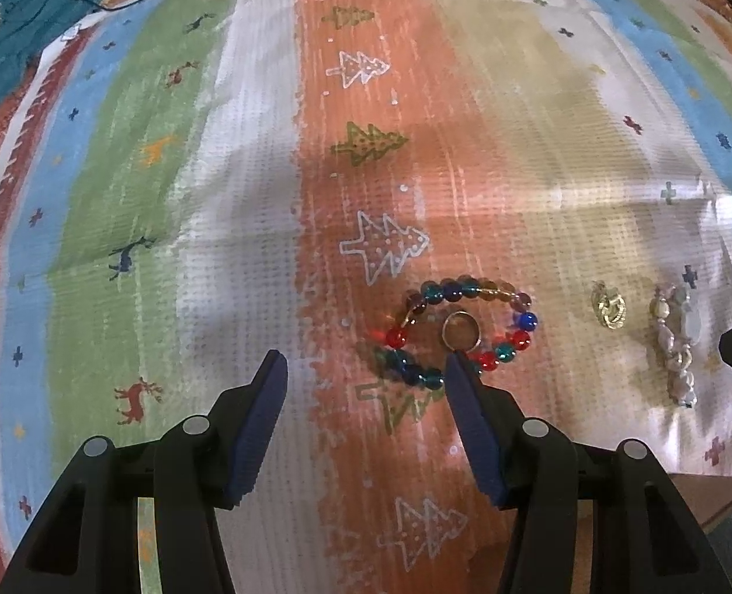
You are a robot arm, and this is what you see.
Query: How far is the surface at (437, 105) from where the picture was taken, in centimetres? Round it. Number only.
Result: 20
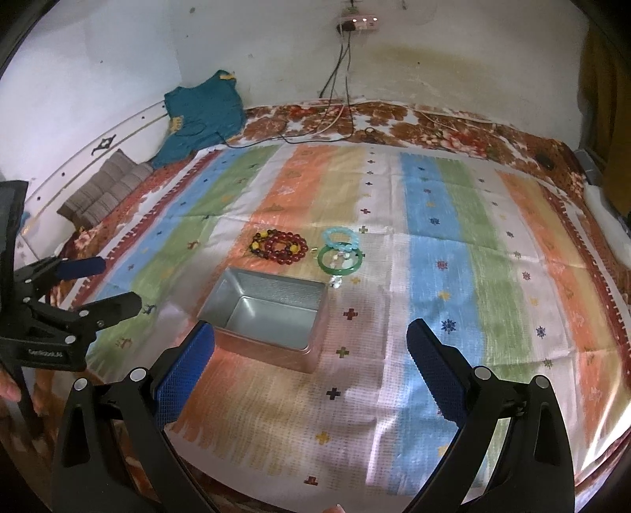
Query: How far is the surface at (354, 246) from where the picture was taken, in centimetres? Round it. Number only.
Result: 41
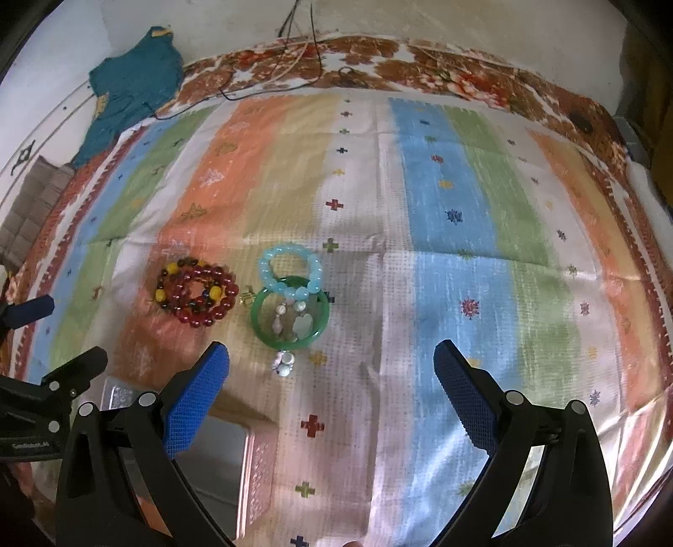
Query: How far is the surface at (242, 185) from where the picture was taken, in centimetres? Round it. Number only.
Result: 32
